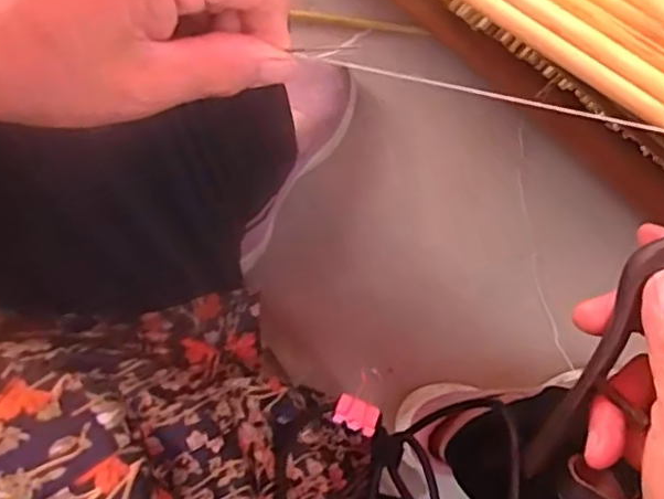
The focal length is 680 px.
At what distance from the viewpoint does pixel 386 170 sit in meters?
0.765

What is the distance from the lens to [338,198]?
0.780 m

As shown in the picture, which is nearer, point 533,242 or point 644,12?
point 644,12

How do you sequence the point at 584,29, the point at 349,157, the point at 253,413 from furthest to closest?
1. the point at 349,157
2. the point at 253,413
3. the point at 584,29

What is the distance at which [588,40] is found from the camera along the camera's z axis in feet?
0.859

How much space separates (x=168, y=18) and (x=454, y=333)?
524 millimetres

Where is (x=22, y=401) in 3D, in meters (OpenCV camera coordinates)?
(-0.092, 0.045, 0.239)

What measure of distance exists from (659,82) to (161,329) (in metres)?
0.293

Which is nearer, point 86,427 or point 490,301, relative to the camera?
point 86,427

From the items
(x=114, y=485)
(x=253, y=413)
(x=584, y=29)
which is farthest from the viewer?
(x=253, y=413)

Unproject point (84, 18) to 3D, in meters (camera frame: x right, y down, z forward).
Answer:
(-0.078, -0.075, 0.233)

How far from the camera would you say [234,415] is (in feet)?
1.167

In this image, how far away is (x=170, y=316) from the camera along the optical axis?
1.362ft

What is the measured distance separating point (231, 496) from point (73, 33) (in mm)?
210

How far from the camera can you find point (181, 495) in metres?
0.326

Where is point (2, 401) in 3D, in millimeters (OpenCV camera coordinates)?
(-97, 44, 237)

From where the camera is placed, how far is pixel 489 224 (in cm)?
71.8

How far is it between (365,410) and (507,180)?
0.382 meters

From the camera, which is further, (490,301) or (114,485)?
(490,301)

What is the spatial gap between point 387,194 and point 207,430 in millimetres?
466

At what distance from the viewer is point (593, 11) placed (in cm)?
26.2

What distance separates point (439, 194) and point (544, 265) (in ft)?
0.461

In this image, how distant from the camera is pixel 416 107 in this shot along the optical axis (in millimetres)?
747
